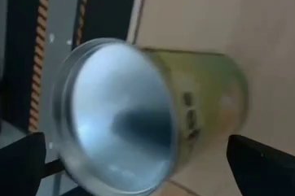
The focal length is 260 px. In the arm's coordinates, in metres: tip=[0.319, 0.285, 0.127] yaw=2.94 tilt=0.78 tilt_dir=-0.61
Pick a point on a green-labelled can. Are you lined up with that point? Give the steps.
Green-labelled can: at (142, 116)
Where the gripper would land if it went straight down: (143, 148)
Error right in the image ~ 0.010 m
Error up in the image ~ 0.015 m
Image right, in the arm's axes = (cos(yaw), sin(yaw)) = (cos(2.94), sin(2.94)) = (-0.980, 0.200)
Image up, in the arm's axes = (-sin(yaw), cos(yaw)) = (-0.200, -0.980)
Move = error right * image right + error up * image up = 0.010 * (-0.980, 0.200) + 0.015 * (-0.200, -0.980) = (-0.013, -0.013) m
Target = tip + move = (0.319, 0.285) + (-0.013, -0.013) = (0.306, 0.272) m
Distance to move = sqrt((-0.013)**2 + (-0.013)**2) = 0.018 m
Lined up (within 0.02 m)? 0.018 < 0.02, so yes
